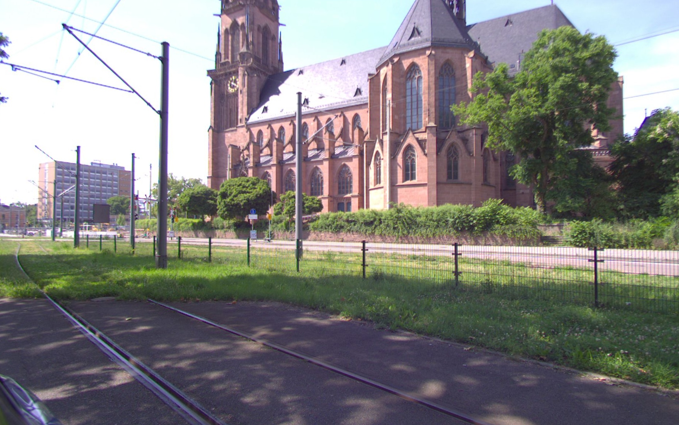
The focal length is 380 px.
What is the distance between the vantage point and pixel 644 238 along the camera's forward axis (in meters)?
24.7

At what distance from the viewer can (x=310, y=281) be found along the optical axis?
10161 millimetres

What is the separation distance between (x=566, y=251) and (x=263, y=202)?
112ft

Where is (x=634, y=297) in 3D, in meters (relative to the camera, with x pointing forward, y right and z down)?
(7.36, 5.68, 1.59)

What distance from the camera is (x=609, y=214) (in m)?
29.8

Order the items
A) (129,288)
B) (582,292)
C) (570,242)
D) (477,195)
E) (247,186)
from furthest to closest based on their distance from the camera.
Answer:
(247,186) → (477,195) → (570,242) → (129,288) → (582,292)

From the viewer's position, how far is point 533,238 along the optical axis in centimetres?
2810

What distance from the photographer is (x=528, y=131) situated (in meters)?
30.6

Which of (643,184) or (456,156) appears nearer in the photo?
(643,184)

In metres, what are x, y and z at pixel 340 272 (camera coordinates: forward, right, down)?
(12.70, 0.04, 1.93)

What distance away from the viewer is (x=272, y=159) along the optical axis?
6832 cm

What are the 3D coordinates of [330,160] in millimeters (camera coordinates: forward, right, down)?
(58196, -1324, -7598)

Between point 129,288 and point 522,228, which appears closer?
point 129,288

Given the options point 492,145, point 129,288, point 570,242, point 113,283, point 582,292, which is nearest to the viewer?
point 582,292

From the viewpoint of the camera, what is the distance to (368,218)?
3687 centimetres

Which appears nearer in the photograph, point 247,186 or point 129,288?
point 129,288

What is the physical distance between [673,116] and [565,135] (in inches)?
264

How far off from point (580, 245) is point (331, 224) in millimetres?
22027

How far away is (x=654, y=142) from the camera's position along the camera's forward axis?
28.1 m

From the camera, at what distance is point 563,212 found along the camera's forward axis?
33380 millimetres

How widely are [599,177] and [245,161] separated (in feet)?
183

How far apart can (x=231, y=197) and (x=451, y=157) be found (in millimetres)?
26916

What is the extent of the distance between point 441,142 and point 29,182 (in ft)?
154
